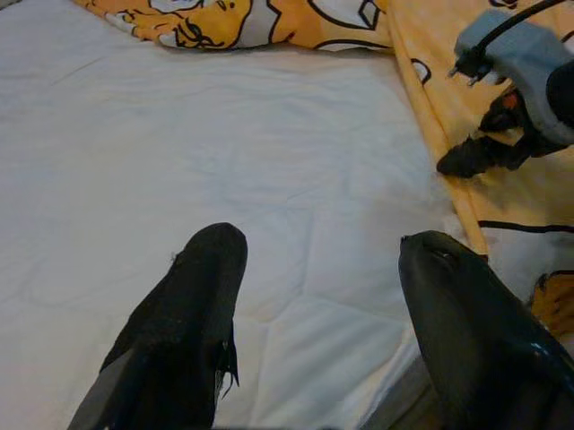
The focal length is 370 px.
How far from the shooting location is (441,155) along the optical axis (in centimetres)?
35.5

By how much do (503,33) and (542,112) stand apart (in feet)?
0.198

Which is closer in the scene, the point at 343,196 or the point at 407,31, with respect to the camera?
the point at 343,196

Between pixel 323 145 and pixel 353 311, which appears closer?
pixel 353 311

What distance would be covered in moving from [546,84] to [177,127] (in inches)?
13.35

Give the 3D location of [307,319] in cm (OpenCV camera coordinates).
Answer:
(1.1, 7.9, 26.7)

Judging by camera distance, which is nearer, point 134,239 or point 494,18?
point 494,18

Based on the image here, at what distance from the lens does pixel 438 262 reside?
0.081 metres

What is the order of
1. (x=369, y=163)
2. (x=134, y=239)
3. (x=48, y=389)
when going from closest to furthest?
(x=48, y=389)
(x=134, y=239)
(x=369, y=163)

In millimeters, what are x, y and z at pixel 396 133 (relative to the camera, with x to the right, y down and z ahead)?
(111, -83, 382)

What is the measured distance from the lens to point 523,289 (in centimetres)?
31.5

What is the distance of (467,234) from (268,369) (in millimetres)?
209

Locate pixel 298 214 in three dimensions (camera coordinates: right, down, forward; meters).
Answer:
(0.006, 0.002, 0.318)

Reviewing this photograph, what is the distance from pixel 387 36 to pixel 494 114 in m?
0.228

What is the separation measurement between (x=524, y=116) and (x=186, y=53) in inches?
16.90

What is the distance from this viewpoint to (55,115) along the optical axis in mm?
453

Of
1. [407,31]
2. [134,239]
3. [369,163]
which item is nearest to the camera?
[134,239]

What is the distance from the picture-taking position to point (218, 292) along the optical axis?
0.239 ft

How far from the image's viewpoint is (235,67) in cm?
47.0

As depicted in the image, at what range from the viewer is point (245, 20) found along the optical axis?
1.616 ft

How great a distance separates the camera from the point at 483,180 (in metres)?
0.346

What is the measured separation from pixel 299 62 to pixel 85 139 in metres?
0.274

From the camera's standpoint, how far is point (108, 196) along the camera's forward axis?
1.119ft
